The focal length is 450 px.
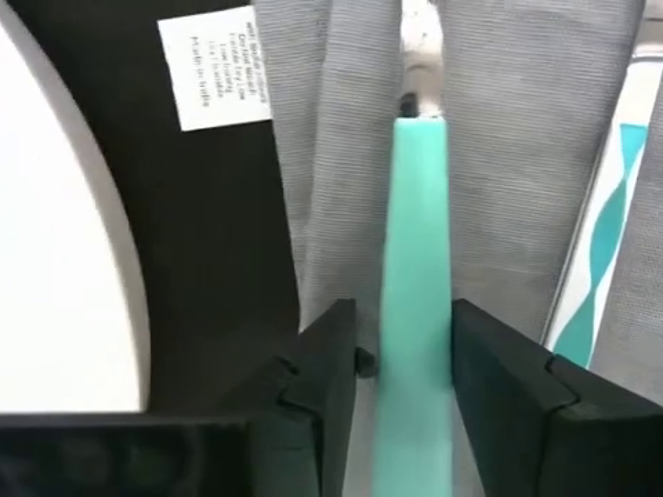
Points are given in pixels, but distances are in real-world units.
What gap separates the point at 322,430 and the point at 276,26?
86mm

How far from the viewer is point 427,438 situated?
0.313 feet

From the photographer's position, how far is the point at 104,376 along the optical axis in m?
0.121

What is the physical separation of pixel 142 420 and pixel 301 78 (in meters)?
0.085

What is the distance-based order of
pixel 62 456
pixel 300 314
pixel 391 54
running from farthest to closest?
pixel 300 314 > pixel 391 54 > pixel 62 456

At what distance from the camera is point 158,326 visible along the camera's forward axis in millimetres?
133

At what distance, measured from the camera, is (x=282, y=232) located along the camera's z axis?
0.116 m

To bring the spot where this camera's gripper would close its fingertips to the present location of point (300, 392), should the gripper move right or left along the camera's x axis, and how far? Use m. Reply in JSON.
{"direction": "left", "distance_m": 0.025}

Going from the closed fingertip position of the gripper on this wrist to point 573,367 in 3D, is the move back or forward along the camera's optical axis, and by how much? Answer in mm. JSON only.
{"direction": "back", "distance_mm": 41}

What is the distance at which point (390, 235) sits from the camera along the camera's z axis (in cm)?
9.6

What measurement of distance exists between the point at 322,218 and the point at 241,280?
3.0 cm

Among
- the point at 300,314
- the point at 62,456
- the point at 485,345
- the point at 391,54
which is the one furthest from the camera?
the point at 300,314

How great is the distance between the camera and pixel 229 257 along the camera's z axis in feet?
0.399

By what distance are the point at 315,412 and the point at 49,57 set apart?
11.2 cm

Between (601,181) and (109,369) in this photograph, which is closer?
(601,181)

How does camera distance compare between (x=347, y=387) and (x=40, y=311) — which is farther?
(x=40, y=311)

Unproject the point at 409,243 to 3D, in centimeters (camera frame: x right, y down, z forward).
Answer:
(1.6, -0.1, 9.3)

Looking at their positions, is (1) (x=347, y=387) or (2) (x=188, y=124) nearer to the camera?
(1) (x=347, y=387)

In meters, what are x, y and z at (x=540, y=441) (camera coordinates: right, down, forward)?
(0.028, 0.026, 0.058)

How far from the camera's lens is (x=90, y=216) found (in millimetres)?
108

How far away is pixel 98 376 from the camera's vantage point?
12.2 cm

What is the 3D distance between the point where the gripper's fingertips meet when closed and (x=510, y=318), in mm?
24

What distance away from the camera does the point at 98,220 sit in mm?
108

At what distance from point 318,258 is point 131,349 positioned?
0.052 metres

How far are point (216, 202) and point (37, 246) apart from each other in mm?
44

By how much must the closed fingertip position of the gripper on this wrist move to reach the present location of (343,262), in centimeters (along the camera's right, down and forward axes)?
(-1.7, -1.5, 0.4)

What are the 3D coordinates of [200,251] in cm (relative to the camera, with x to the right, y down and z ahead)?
(-3.4, 0.1, 12.3)
